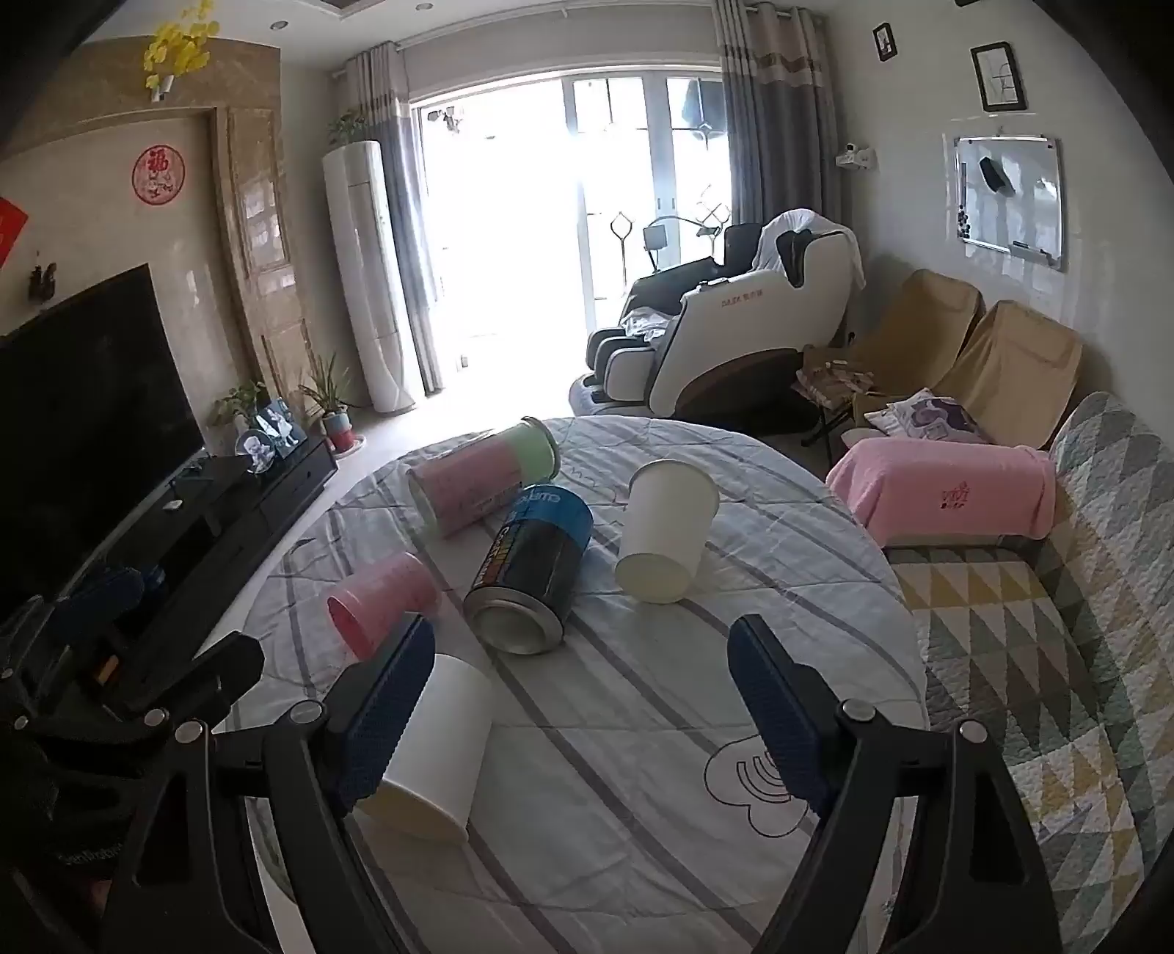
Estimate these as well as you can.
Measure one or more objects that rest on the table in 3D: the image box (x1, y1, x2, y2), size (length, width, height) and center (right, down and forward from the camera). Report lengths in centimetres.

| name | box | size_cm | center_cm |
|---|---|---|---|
| black and blue can | [463, 484, 593, 655] | [10.6, 5.7, 5.7] | [-3.1, 6.4, 29.5] |

